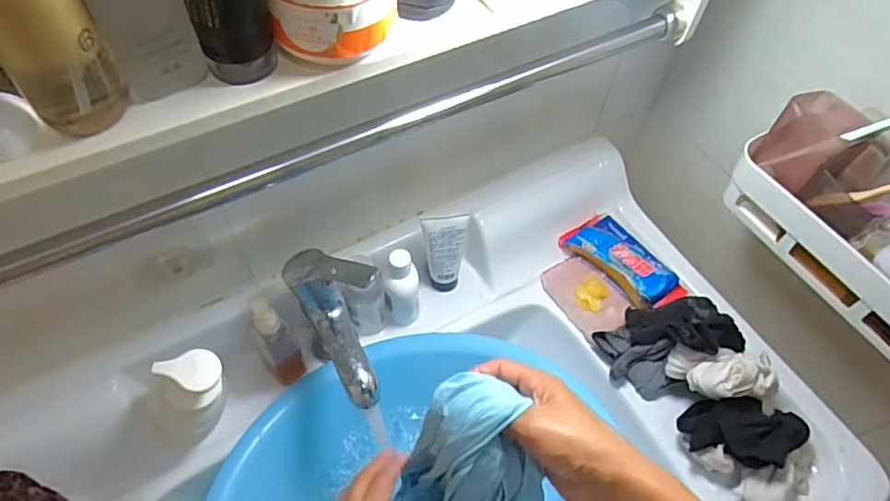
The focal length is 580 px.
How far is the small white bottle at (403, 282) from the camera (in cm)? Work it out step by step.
Endpoints: (401, 248), (401, 326)
Physical size ≈ 8.6 cm
Apparent size = 326 - 248 = 78 px
Distance = focal length * physical size / apparent size = 580 * 8.6 / 78 = 63.9 cm
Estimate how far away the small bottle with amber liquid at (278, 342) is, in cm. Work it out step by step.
Endpoints: (256, 301), (296, 380)
Physical size ≈ 8.8 cm
Apparent size = sqrt((296 - 256)^2 + (380 - 301)^2) = 89 px
Distance = focal length * physical size / apparent size = 580 * 8.8 / 89 = 57.3 cm
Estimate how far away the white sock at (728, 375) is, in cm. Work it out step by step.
Endpoints: (664, 369), (777, 379)
Physical size ≈ 11.5 cm
Apparent size = sqrt((777 - 664)^2 + (379 - 369)^2) = 113 px
Distance = focal length * physical size / apparent size = 580 * 11.5 / 113 = 59.0 cm
